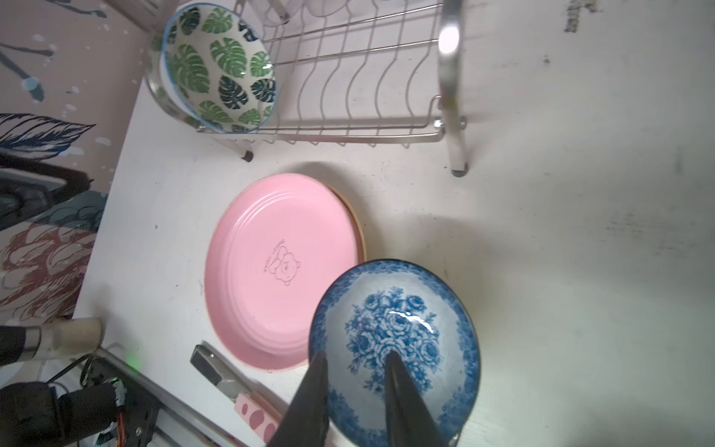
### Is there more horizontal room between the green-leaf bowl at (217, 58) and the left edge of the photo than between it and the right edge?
No

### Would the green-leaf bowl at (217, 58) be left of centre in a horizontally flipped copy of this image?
No

